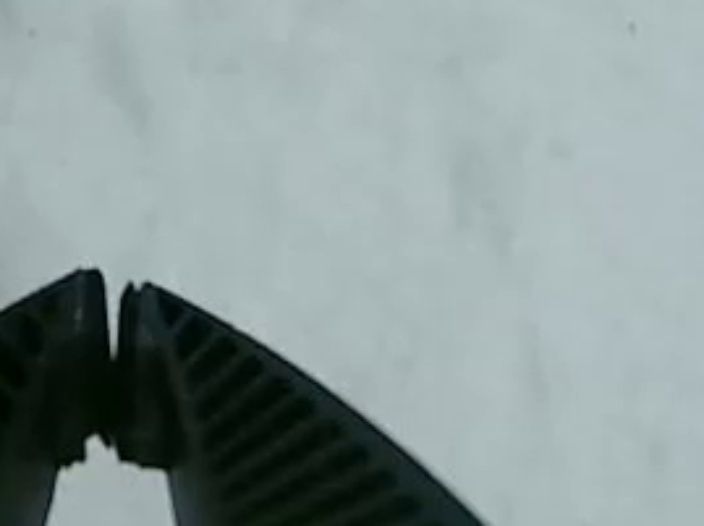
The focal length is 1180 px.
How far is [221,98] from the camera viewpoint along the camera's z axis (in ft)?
0.557

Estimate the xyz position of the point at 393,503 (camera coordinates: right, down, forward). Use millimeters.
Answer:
(3, 19, 98)

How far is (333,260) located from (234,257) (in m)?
0.016

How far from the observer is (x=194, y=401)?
4.28 inches

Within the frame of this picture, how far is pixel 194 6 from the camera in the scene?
0.169 m

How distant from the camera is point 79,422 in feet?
0.393

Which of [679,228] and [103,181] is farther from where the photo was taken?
[679,228]

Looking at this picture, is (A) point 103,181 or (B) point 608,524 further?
(B) point 608,524

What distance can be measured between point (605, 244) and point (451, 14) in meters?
0.047

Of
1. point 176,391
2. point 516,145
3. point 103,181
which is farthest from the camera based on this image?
point 516,145

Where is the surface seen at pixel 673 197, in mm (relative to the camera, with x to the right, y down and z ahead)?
(55, -12, 213)

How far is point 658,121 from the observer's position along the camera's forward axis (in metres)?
0.212

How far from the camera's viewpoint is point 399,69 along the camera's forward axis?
18.5cm

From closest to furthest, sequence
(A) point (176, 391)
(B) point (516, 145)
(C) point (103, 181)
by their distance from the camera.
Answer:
(A) point (176, 391) → (C) point (103, 181) → (B) point (516, 145)

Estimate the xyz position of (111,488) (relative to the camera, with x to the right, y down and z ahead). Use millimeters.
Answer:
(-33, 31, 162)

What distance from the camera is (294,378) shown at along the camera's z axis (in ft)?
0.366

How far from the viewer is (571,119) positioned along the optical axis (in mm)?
203

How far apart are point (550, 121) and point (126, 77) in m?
0.074

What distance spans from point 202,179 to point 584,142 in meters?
0.070

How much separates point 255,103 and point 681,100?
8.3 cm

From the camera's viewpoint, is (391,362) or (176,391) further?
(391,362)

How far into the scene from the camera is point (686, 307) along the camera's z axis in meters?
0.213

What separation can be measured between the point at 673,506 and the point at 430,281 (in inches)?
2.31
